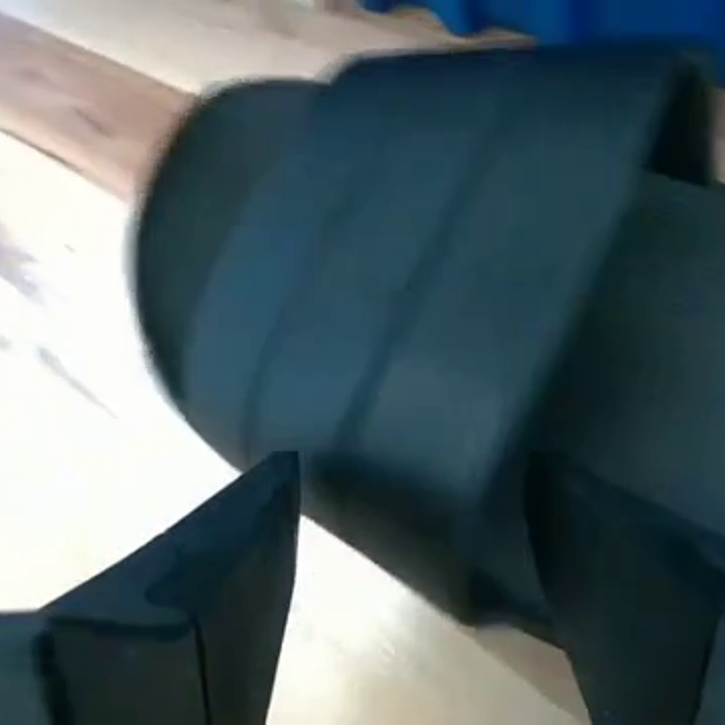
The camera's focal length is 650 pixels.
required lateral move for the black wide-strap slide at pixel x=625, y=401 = Right.
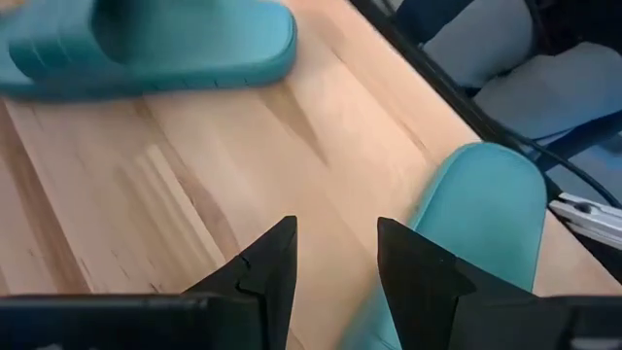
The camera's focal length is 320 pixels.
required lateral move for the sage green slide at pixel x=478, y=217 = Right.
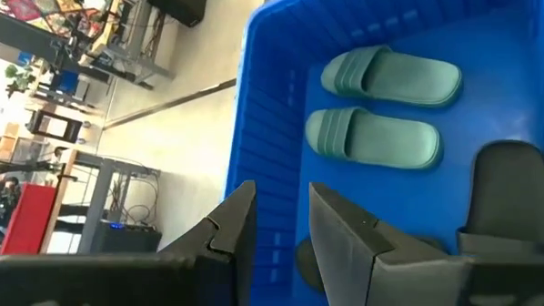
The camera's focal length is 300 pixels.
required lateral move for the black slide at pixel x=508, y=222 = Right.
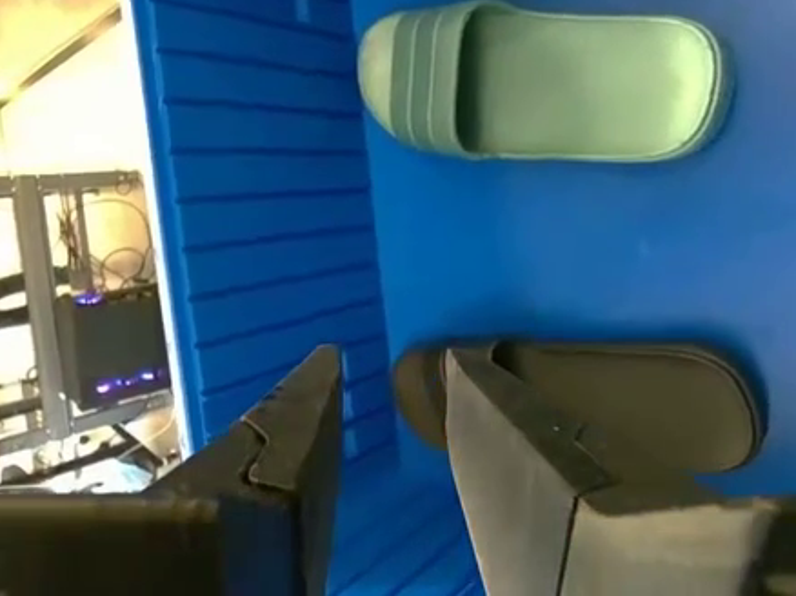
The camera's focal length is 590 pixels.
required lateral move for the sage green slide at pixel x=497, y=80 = Right.
